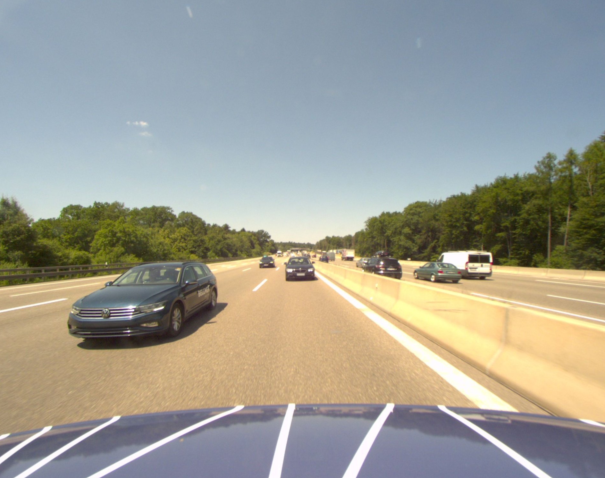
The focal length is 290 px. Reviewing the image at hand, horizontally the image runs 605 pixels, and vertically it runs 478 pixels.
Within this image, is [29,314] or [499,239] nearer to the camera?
[29,314]

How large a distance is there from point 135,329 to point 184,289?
159cm

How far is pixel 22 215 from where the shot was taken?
26.6 metres

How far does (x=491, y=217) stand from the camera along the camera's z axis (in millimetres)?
75433

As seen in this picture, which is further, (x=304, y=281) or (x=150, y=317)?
(x=304, y=281)

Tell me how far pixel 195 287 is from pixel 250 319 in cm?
180

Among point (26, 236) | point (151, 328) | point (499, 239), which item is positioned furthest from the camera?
point (499, 239)

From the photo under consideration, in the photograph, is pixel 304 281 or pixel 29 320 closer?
pixel 29 320

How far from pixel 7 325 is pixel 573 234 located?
69527mm

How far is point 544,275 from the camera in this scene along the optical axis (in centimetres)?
2907

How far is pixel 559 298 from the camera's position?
13.6 meters

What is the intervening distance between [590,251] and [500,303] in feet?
174

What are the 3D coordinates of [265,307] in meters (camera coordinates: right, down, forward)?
(-1.21, 2.22, 9.14)

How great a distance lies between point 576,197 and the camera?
58202 millimetres

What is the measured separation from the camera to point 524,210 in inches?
2627

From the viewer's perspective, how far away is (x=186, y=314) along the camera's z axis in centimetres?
609

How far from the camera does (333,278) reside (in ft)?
56.2

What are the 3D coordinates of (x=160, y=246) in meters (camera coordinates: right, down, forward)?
(-26.28, 1.42, 52.47)

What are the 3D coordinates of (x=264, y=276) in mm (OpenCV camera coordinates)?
(-3050, 2969, 22258)

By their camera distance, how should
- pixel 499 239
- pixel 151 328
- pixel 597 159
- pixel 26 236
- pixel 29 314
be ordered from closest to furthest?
pixel 151 328 → pixel 29 314 → pixel 26 236 → pixel 597 159 → pixel 499 239

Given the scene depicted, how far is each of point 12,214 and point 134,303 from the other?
31.4 meters

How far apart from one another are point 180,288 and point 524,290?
17.9 metres

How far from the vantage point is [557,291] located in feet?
52.6
